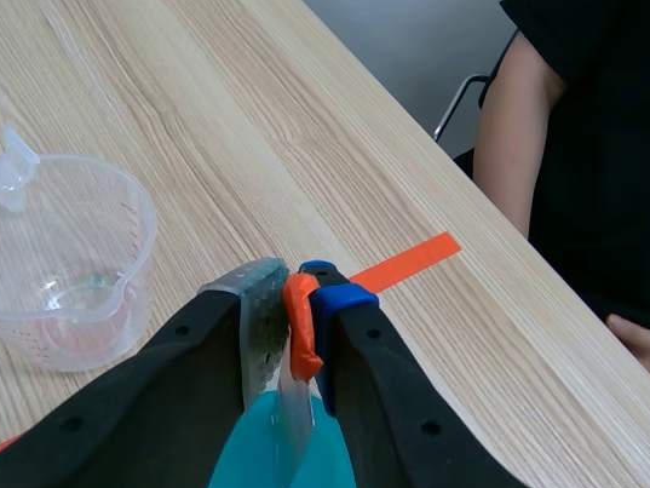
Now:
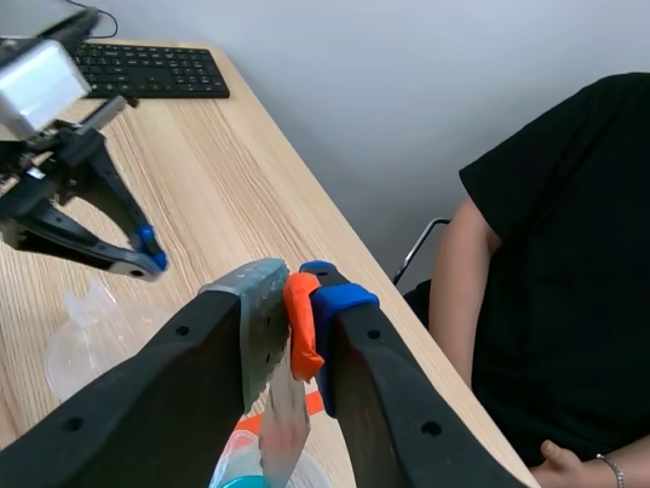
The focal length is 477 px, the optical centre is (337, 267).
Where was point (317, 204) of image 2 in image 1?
[326, 48]
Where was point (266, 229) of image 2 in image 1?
[262, 81]
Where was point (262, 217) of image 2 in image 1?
[254, 66]
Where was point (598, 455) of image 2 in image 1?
out of view
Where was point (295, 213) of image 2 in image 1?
[299, 61]
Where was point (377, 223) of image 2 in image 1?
[397, 97]
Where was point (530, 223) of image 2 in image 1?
[605, 52]
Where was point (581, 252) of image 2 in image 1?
out of view
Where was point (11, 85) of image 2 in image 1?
out of view
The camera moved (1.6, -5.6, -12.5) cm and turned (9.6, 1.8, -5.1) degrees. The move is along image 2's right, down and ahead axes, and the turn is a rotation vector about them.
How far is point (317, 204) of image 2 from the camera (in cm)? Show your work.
Same point in image 1: (326, 48)
Lens distortion: small
Corrected for the turn = (326, 48) rotated by (-9.6, -1.8, 5.1) degrees = (327, 138)
Shift in y = 138 - 204 = -66 px
Pixels from centre = 138 - 267 = -129 px
Depth = (focal length * move down - pixels from centre * move ahead) / shift = (477 * (-5.6) - (-129) * (-12.5)) / (-66) = (-2671.2 - 1612.5) / (-66) = -4283.7 / (-66) = 64.9 cm
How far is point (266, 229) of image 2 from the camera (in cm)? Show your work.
Same point in image 1: (262, 81)
Lens distortion: small
Corrected for the turn = (262, 81) rotated by (-9.6, -1.8, 5.1) degrees = (263, 161)
Shift in y = 161 - 229 = -68 px
Pixels from centre = 161 - 267 = -106 px
Depth = (focal length * move down - pixels from centre * move ahead) / shift = (477 * (-5.6) - (-106) * (-12.5)) / (-68) = (-2671.2 - 1325) / (-68) = -3996.2 / (-68) = 58.8 cm
